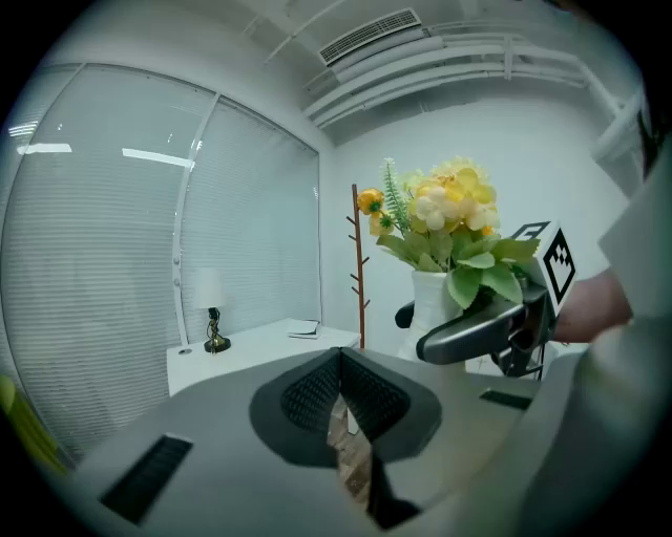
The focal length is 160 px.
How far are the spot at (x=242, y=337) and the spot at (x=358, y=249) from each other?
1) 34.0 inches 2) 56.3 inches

1)

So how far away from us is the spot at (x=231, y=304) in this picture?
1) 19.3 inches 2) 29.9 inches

2)

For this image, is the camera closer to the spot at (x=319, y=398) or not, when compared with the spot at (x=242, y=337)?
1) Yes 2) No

1)

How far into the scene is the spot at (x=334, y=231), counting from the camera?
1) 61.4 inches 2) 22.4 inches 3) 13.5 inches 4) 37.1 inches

1)

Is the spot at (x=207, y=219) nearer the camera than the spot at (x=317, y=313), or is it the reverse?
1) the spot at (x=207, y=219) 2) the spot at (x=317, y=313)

1)

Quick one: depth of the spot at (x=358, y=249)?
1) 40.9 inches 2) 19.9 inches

1)

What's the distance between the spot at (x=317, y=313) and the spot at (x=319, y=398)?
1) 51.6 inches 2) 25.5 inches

1)

